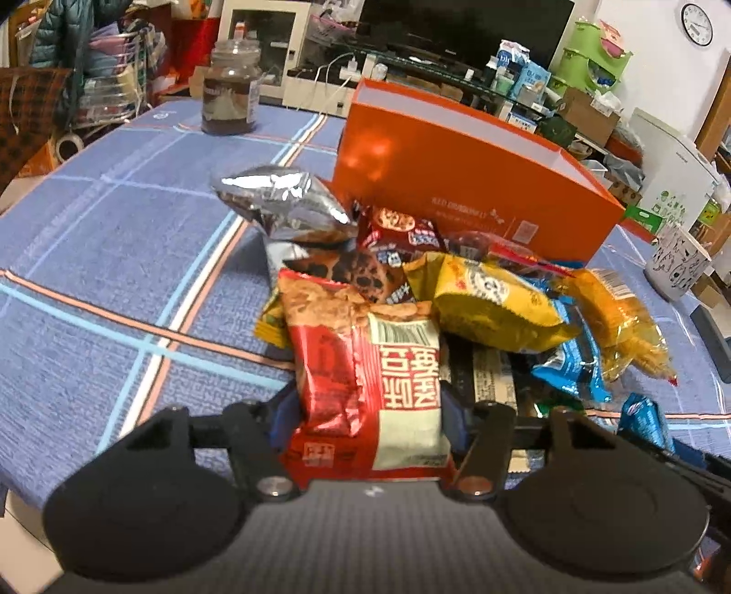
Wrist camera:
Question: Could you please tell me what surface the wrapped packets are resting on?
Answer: A table with a blue checked cloth

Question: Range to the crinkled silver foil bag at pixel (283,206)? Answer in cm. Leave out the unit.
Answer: 18.7

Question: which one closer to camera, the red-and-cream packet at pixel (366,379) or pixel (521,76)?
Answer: red-and-cream packet at pixel (366,379)

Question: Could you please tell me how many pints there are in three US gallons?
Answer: 24 pints

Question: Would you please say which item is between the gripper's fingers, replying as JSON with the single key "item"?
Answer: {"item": "red-and-cream packet"}

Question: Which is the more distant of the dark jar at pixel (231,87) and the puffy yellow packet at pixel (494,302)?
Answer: dark jar

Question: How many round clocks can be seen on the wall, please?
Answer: One clock

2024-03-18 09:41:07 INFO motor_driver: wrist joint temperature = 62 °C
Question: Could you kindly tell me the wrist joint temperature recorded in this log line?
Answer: 62 °C

